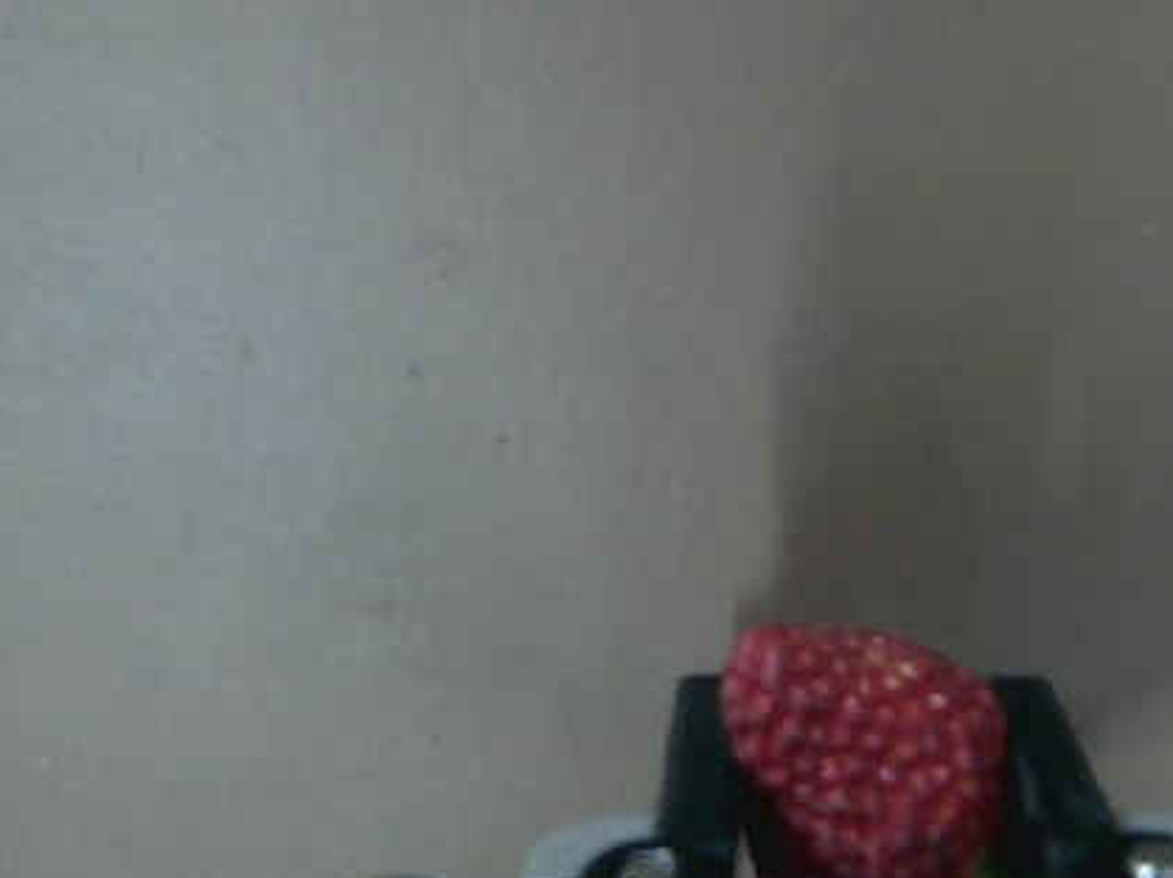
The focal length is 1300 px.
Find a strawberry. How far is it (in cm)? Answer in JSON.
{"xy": [862, 736], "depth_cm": 13.2}
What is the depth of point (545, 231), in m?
0.146
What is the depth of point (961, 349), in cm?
15.0
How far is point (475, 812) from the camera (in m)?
0.170
